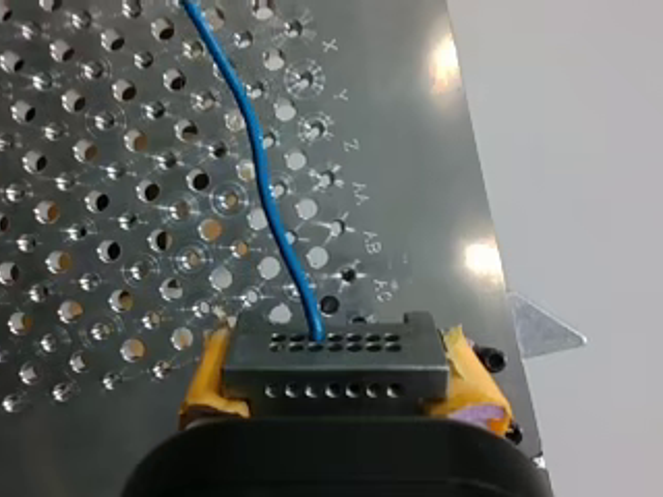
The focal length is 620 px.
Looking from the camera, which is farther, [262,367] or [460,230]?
[460,230]

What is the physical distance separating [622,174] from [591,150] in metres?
0.017

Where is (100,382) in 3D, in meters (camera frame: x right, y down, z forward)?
(-0.091, 0.053, 0.245)

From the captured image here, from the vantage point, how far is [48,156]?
24.5 cm

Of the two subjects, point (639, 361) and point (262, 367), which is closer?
point (262, 367)

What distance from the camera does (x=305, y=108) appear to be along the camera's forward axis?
9.85 inches

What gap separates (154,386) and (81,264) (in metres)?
0.056

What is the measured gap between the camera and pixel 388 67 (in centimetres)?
25.2

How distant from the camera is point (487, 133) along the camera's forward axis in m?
0.267

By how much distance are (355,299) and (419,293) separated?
2.6 centimetres

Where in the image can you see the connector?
(334,361)

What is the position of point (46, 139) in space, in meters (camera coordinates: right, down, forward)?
(-0.112, -0.043, 0.245)

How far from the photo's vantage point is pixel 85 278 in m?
0.245

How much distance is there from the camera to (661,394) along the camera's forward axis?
27.6cm

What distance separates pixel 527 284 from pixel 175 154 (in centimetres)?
15.8

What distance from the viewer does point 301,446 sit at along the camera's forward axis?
3.10 inches

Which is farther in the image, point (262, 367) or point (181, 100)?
point (181, 100)

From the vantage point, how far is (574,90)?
0.872 ft
